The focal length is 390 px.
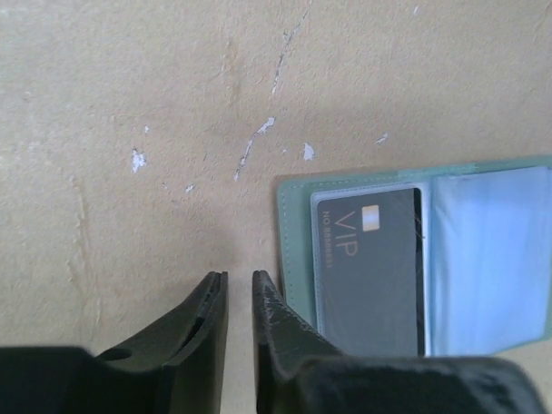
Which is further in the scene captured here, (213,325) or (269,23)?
(269,23)

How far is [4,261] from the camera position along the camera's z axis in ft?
0.46

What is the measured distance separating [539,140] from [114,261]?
21.7 centimetres

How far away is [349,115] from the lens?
17.5cm

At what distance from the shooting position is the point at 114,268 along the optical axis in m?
0.15

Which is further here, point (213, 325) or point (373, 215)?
point (373, 215)

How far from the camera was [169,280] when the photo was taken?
0.16 metres

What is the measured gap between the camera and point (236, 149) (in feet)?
0.53

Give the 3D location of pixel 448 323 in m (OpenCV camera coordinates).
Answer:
(0.085, 0.058, 0.196)

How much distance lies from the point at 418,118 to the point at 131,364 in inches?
6.56

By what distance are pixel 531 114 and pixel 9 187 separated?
24.2 cm

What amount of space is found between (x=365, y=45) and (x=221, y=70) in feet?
0.21

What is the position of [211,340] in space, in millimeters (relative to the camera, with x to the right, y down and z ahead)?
(-17, 35, 100)

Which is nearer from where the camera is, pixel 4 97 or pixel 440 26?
pixel 4 97

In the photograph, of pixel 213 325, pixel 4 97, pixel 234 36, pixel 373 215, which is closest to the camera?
pixel 213 325

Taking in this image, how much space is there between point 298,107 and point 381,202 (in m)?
0.06

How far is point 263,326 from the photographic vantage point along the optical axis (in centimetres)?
8.9

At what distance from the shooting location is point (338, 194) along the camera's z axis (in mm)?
170

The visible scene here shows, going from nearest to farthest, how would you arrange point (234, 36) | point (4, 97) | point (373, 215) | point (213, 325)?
1. point (213, 325)
2. point (4, 97)
3. point (234, 36)
4. point (373, 215)

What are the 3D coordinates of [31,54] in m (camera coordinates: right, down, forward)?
(-0.087, -0.054, 0.135)

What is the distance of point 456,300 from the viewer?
0.20m

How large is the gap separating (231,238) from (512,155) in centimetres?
15.2

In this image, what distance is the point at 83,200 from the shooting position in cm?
14.6
